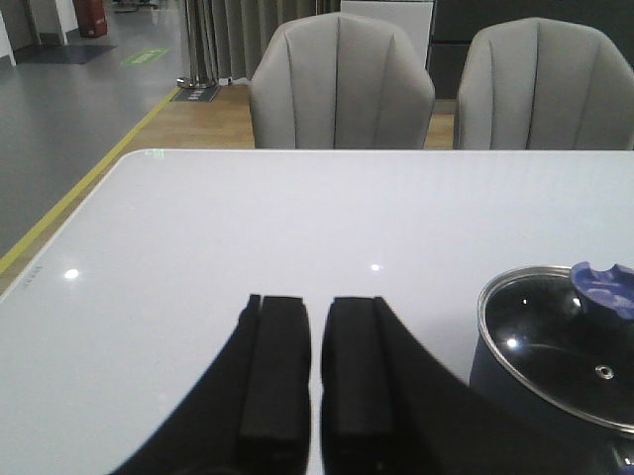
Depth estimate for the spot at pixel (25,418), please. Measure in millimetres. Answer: 407 mm
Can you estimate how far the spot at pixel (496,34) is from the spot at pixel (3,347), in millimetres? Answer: 1265 mm
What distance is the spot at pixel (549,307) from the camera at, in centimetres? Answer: 39.9 cm
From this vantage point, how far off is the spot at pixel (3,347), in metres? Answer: 0.476 m
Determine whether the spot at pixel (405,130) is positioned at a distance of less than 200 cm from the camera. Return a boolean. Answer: true
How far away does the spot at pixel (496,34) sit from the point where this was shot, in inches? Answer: 50.3 in
